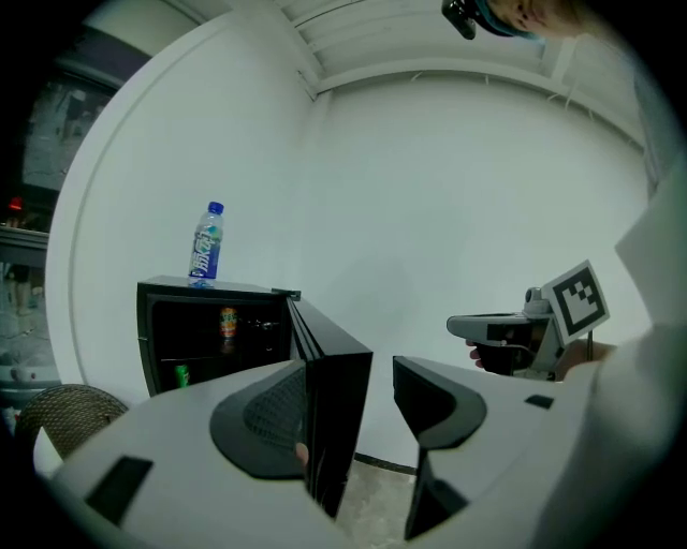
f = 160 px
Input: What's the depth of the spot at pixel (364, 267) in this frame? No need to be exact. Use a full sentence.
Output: The spot at pixel (364, 267) has a depth from the camera of 0.75 m.
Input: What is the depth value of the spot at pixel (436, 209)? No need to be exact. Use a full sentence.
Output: The image puts the spot at pixel (436, 209) at a depth of 0.65 m.
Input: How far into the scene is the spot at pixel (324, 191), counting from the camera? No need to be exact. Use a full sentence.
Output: The range from the camera to the spot at pixel (324, 191) is 0.88 m.
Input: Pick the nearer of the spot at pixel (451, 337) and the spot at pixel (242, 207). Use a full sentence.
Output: Of the spot at pixel (451, 337) and the spot at pixel (242, 207), the one in front from the camera's view is the spot at pixel (451, 337).
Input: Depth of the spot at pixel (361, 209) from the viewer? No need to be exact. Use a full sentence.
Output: The spot at pixel (361, 209) lies at roughly 0.79 m from the camera.
